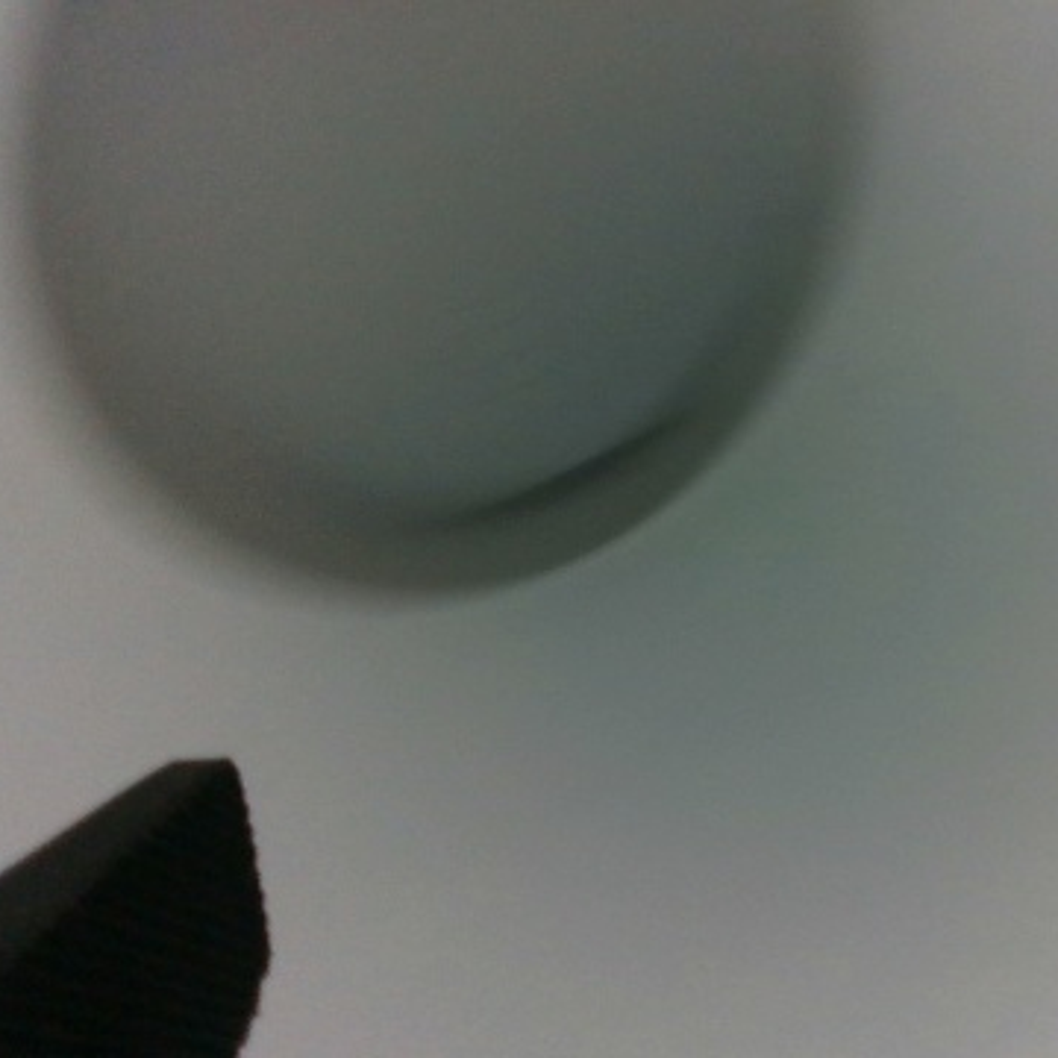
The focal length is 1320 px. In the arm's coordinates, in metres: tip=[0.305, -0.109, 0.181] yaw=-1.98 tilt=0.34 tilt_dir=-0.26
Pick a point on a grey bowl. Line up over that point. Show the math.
Grey bowl: at (427, 280)
Spot straight below the gripper: (803, 667)
Error right in the picture ≈ -0.087 m
Error up in the picture ≈ 0.091 m
Picture right, in the arm's axes = (cos(yaw), sin(yaw)) = (cos(-1.98), sin(-1.98)) = (-0.398, -0.917)
Picture up, in the arm's axes = (-sin(yaw), cos(yaw)) = (0.917, -0.398)
Move = error right × picture right + error up × picture up = -0.087 × (-0.398, -0.917) + 0.091 × (0.917, -0.398) = (0.118, 0.044) m
Target = tip + move = (0.305, -0.109) + (0.118, 0.044) = (0.423, -0.065) m
Length of the move = √(0.118² + 0.044²) = 0.126 m
Lined up to begin with (within 0.02 m)? 0.126 ≥ 0.02, so no
